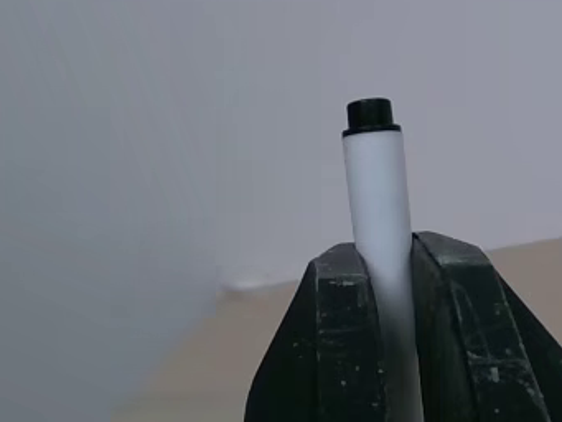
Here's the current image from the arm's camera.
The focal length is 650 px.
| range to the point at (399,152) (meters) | 0.093 |
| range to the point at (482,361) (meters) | 0.064 |
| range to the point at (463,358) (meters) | 0.065 |
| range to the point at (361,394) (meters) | 0.062 |
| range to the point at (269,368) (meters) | 0.067 |
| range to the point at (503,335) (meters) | 0.067 |
